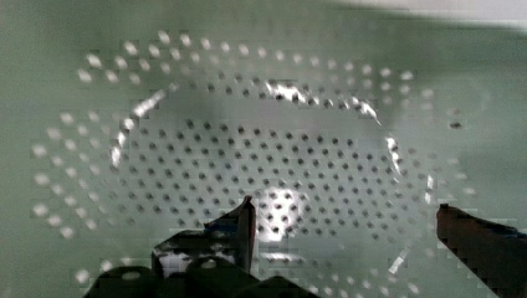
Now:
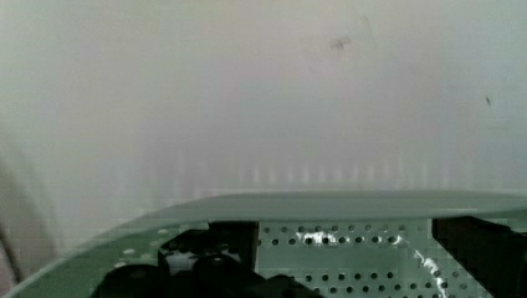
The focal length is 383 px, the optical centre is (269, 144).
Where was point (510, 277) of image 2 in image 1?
on the gripper
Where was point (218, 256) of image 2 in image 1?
on the gripper
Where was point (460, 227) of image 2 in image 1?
on the gripper
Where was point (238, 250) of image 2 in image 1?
on the gripper
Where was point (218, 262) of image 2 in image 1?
on the gripper
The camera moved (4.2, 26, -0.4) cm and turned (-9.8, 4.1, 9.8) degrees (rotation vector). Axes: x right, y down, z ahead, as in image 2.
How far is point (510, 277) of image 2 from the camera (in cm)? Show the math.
In image 1: it moves with the camera, so can't triangulate
Depth ≈ 11.8 cm
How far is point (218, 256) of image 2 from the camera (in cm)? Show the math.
In image 1: it moves with the camera, so can't triangulate
Depth ≈ 10.4 cm
